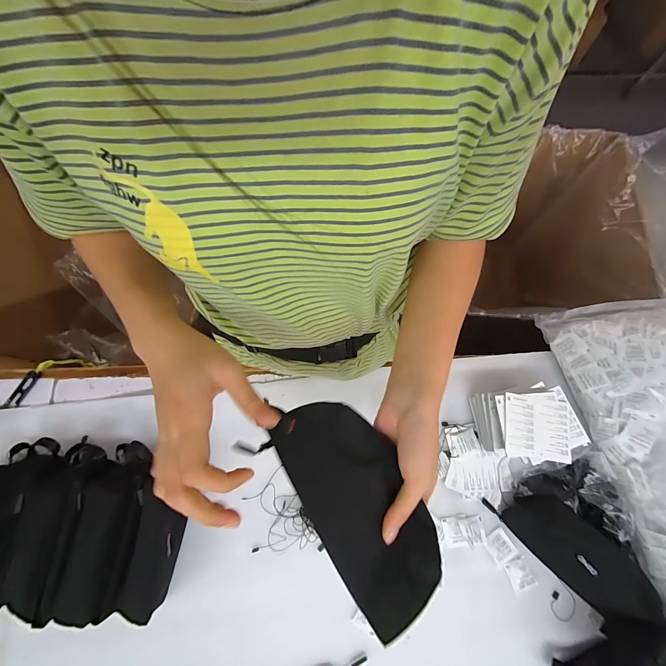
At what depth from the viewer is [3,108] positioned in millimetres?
194

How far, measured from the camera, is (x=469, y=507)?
0.498 metres

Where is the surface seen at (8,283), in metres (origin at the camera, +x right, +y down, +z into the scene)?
(-0.982, -0.149, 0.935)

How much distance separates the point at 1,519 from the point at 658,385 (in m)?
0.951

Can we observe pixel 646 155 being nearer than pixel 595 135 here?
Yes

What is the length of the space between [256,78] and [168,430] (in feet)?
0.748

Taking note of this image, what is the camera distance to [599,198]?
2.937 ft

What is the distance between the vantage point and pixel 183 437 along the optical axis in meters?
0.212

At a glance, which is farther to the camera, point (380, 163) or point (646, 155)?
point (646, 155)

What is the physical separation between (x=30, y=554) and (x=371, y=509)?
460 millimetres

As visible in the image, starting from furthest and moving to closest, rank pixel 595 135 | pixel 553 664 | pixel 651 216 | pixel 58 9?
pixel 595 135 → pixel 651 216 → pixel 553 664 → pixel 58 9

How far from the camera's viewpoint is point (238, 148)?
0.190 meters

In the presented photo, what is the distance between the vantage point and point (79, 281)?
3.264 feet

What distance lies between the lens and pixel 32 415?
1.715ft

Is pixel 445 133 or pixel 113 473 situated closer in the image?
pixel 445 133

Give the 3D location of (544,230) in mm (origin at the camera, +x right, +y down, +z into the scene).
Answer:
(732, -355, 1069)

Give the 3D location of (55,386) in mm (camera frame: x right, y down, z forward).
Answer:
(-488, 94, 543)

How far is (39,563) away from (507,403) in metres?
0.677

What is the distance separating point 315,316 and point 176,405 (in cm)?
15.2

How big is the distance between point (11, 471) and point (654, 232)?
139.9 cm

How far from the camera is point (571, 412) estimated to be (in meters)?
0.483

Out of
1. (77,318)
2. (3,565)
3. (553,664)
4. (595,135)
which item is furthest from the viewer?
(77,318)

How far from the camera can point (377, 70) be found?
160 mm
